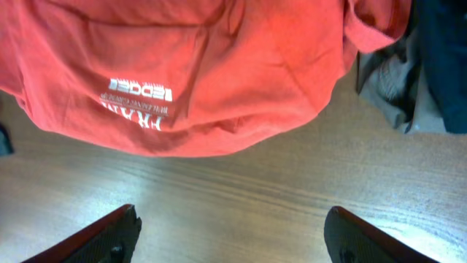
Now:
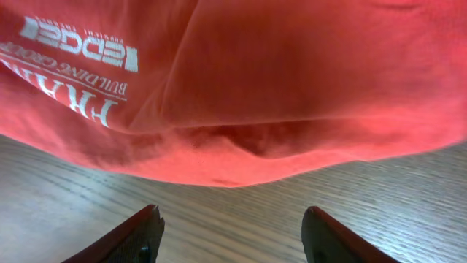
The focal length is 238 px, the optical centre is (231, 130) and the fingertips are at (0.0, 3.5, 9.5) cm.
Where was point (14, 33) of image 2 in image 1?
[107, 88]
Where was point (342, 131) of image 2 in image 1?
[268, 118]
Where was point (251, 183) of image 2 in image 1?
[235, 150]
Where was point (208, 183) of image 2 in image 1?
[212, 154]
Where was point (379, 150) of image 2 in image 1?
[286, 125]
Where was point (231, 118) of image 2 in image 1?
[220, 117]
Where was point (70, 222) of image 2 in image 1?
[134, 194]
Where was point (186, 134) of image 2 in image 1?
[199, 129]
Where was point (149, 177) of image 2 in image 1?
[181, 156]
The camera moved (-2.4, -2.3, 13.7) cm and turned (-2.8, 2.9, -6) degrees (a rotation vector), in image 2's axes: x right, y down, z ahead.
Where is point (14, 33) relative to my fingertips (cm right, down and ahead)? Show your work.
Same point in image 1: (107, 88)
Lens distortion: small
Without the rotation = (107, 88) rotated by (2.8, -2.9, 6) degrees = (96, 61)
Shift in x = 96 - 14 = 82 px
Pixels from centre = 96 - 231 = -135 px
Depth = (focal length × move right - pixels from centre × move ahead) / shift = (238 × (-2.4) - (-135) × 13.7) / 82 = (-571.2 - (-1849.5)) / 82 = 1278.3 / 82 = 15.6 cm
Right of the camera ≈ -14.4 cm
Down from the camera ≈ -6.4 cm
From the fingertips = (right, down, depth) - fingertips = (-14.4, -6.4, 15.6) - (0.0, 3.5, 9.5) = (-14.4, -9.9, 6.1) cm
Would closing now pinch that exact spot? no
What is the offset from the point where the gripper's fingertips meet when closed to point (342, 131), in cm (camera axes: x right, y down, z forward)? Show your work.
Same point in image 1: (268, 118)
Lens distortion: small
Without the rotation = (268, 118) rotated by (2.8, -2.9, 6) degrees = (258, 110)
Shift in x = 258 - 342 = -84 px
Pixels from centre = 258 - 231 = 27 px
Depth = (focal length × move right - pixels from centre × move ahead) / shift = (238 × (-2.4) - 27 × 13.7) / (-84) = (-571.2 - 369.9) / (-84) = -941.1 / (-84) = 11.2 cm
Right of the camera = (x - centre x) × depth / focal length = (342 - 231) × 11.2 / 238 = 5.2 cm
Down from the camera = (y - centre y) × depth / focal length = (131 - 130) × 11.2 / 238 = 0.0 cm
From the fingertips = (right, down, depth) - fingertips = (5.2, 0.0, 11.2) - (0.0, 3.5, 9.5) = (5.2, -3.5, 1.7) cm
Would closing now pinch that exact spot? no
